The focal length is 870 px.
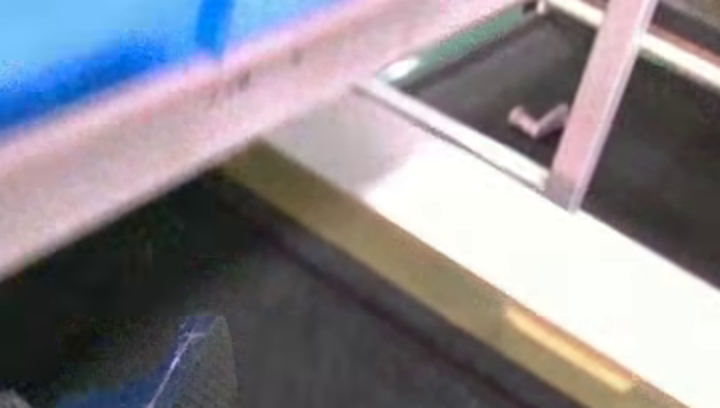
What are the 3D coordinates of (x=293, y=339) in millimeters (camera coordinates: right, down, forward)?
(-32, 67, 431)

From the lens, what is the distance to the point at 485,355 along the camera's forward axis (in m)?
0.455

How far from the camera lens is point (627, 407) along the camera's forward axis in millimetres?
456

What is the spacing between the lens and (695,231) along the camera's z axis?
1.218m

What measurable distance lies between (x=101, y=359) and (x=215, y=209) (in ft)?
0.389

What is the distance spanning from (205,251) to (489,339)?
157mm

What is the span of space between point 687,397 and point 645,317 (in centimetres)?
6.8

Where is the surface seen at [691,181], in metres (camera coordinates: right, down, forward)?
(0.516, -0.037, 1.319)

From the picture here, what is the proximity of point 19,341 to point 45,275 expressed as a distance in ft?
0.138

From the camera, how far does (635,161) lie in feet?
4.352

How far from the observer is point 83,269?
43.5 centimetres

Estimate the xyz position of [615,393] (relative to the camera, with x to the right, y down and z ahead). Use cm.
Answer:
(14.1, 10.4, 46.2)

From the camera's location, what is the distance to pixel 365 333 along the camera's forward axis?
1.460 feet

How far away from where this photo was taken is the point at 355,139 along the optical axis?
0.621 metres

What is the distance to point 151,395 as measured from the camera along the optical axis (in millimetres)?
130

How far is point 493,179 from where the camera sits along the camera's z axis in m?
0.618

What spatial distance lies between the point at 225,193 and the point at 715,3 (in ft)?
2.309
